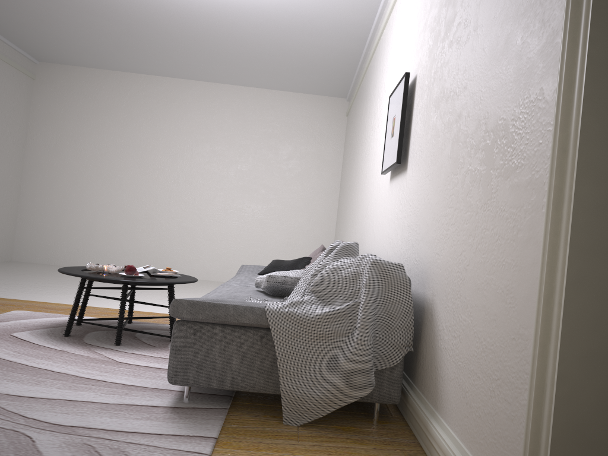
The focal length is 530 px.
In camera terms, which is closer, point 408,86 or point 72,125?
point 408,86

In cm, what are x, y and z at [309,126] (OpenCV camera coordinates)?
(-25, -169, 866)

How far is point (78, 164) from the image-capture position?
332 inches

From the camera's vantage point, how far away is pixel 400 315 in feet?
7.91

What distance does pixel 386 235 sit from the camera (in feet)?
12.2

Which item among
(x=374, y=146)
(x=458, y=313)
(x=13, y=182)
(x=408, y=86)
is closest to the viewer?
(x=458, y=313)

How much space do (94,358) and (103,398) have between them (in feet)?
2.39

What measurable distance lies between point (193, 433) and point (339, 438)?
601mm

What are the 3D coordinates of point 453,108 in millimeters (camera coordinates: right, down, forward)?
(573, -535, 2352)

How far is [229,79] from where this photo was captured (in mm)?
8331

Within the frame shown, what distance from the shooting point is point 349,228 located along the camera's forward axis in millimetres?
6395

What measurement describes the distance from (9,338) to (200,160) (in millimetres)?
5566

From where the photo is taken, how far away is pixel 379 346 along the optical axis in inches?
94.6

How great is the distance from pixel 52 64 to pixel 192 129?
8.05ft

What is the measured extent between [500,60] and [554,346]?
1.04 metres

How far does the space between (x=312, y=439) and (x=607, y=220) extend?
1477mm

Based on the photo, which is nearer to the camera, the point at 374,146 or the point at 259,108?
the point at 374,146

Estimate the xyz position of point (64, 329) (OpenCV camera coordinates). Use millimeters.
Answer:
(-1834, 708, 3701)

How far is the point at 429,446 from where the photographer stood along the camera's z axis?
6.86 feet

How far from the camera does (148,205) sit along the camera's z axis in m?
8.50

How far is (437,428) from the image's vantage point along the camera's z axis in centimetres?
200

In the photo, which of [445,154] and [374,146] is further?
[374,146]

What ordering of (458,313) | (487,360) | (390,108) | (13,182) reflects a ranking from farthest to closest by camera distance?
(13,182)
(390,108)
(458,313)
(487,360)
